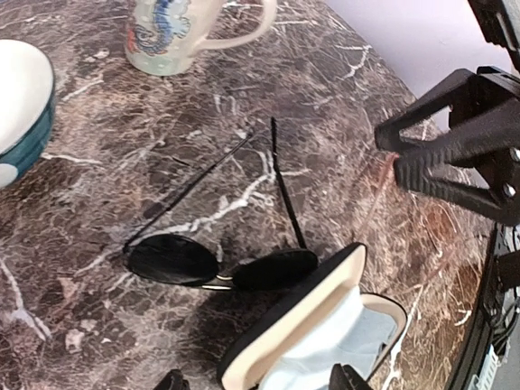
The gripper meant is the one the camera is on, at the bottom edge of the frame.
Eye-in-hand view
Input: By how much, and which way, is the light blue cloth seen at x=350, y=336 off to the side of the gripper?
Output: From here, 78 mm right.
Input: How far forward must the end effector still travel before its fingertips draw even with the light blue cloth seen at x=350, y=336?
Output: Still 117 mm.
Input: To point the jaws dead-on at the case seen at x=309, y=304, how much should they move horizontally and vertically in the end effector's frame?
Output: It's 35 mm right and 54 mm down.
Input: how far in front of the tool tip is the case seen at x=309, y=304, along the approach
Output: 105 mm ahead.
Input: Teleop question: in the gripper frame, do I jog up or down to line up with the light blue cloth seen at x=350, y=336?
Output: Move the gripper down.
